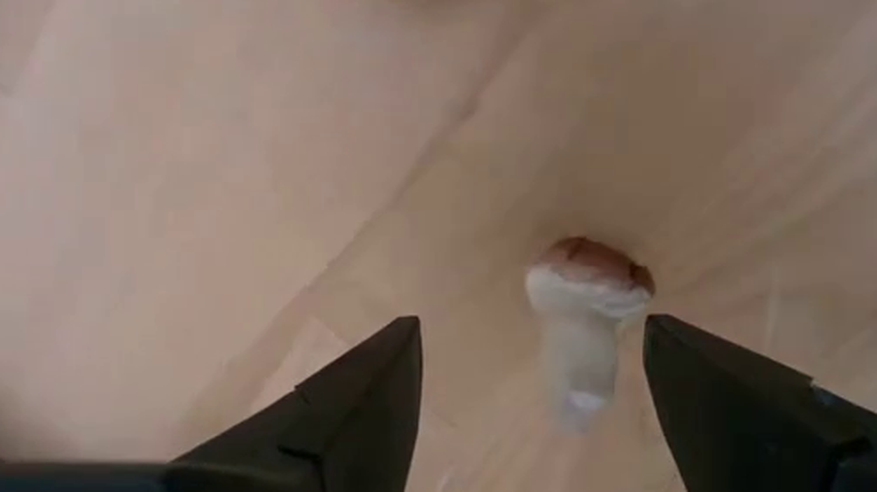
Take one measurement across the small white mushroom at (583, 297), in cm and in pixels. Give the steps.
True size ≈ 3.1 cm
Edges: (550, 384), (604, 245)
Apparent size = √((604 - 550)² + (384 - 245)²) = 149 px
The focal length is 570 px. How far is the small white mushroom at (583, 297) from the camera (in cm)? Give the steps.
Depth = focal length × true size / apparent size = 570 × 3.1 / 149 = 11.9 cm
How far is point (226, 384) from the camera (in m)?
0.15
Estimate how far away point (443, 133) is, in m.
0.12
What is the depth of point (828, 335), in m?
0.12
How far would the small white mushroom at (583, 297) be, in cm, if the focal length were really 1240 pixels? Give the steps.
Depth = focal length × true size / apparent size = 1240 × 3.1 / 149 = 25.8 cm
